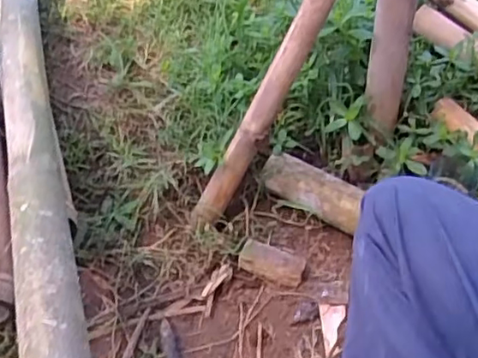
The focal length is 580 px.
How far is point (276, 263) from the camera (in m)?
0.775
